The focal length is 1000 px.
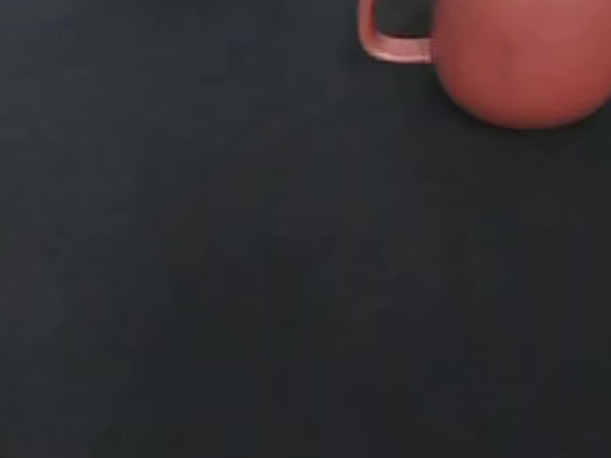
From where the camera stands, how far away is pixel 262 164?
0.430 metres

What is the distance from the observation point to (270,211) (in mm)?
409

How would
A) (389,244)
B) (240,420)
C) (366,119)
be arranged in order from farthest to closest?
(366,119) → (389,244) → (240,420)

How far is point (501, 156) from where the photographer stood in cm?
42.2

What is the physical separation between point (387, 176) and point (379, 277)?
0.058m

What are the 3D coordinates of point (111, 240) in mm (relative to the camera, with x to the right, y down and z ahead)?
(-76, 5, 405)

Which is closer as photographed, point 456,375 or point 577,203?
point 456,375

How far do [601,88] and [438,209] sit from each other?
94mm

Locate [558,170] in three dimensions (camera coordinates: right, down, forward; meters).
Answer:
(0.105, -0.024, 0.412)

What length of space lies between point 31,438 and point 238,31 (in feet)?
0.800

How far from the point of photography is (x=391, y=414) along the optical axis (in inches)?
13.01

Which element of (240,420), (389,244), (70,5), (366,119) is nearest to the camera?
(240,420)

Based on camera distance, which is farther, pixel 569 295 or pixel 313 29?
pixel 313 29

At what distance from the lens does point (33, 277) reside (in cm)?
39.4

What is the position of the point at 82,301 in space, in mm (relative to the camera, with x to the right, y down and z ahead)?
(-82, 27, 382)

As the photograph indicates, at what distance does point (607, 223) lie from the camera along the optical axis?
0.387m

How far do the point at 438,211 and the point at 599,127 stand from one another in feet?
0.288

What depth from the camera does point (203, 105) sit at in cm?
46.5

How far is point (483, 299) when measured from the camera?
36.4 cm

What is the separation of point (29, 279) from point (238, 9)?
0.196m

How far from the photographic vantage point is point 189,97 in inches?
18.49

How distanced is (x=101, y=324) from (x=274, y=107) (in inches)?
5.46

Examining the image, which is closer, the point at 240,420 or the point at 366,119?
the point at 240,420
